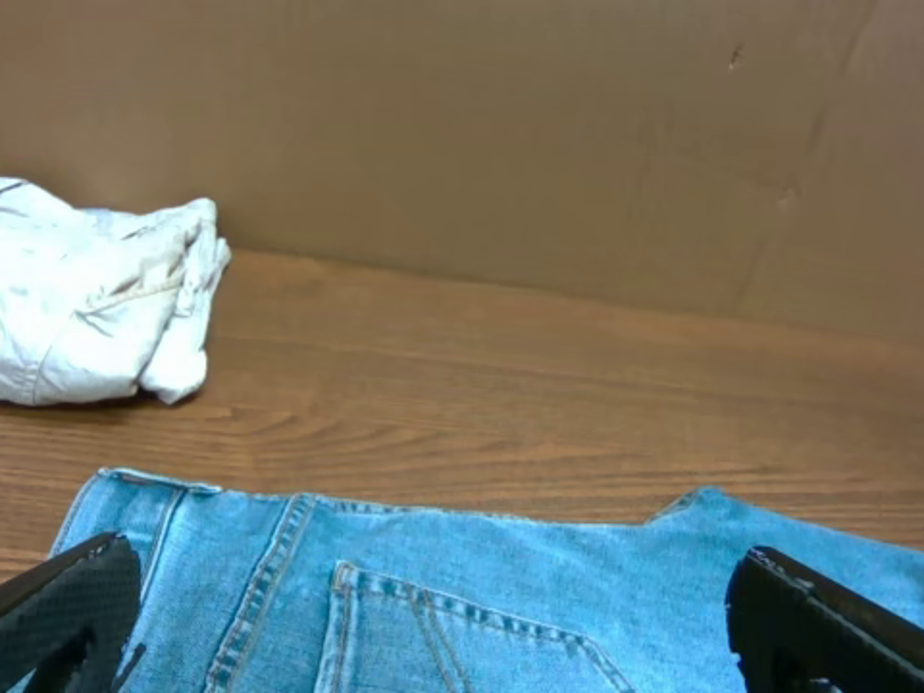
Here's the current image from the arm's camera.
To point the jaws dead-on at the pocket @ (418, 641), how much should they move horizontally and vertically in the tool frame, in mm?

The alignment correction needed for the pocket @ (418, 641) in gripper coordinates is 9 millimetres to the left and 158 millimetres down.

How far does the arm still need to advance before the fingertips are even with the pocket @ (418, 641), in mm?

That'd be 114 millimetres.

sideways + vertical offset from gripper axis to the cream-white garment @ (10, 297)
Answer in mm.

Move 251 millimetres to the left and 60 millimetres down.

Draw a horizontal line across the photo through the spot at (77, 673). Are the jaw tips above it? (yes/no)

Yes.

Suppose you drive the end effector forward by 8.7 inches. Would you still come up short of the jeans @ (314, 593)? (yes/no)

No

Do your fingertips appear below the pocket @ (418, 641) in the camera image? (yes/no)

No.

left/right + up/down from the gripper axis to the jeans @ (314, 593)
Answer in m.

To line the gripper up with the jeans @ (314, 593) in its own frame, it should move 0.056 metres to the left and 0.149 metres down.

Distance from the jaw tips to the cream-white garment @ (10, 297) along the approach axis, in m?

Still 0.266 metres.

